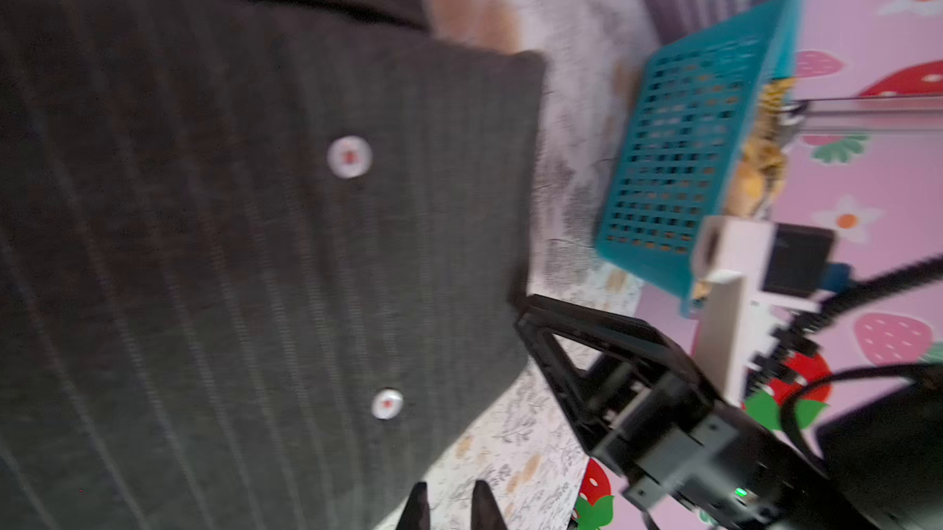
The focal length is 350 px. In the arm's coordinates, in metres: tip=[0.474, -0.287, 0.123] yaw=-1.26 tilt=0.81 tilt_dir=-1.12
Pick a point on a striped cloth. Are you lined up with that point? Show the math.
Striped cloth: pixel (201, 293)
Spot straight below the gripper: (321, 391)
Gap right in the image ≈ -0.031 m
Gap up in the image ≈ 0.046 m
Image right, in the arm's axes = (cos(yaw), sin(yaw)) = (cos(-1.26), sin(-1.26)) = (0.306, -0.952)
Image up, in the arm's axes = (-sin(yaw), cos(yaw)) = (0.952, 0.306)
Move = gap right × image right + gap up × image up = -0.031 × (0.306, -0.952) + 0.046 × (0.952, 0.306) = (0.034, 0.044) m
New position = tip + move = (0.474, -0.287) + (0.034, 0.044) = (0.508, -0.243) m
Length of the move = √(0.034² + 0.044²) = 0.056 m
Lined up (within 0.02 m)? 0.056 ≥ 0.02, so no
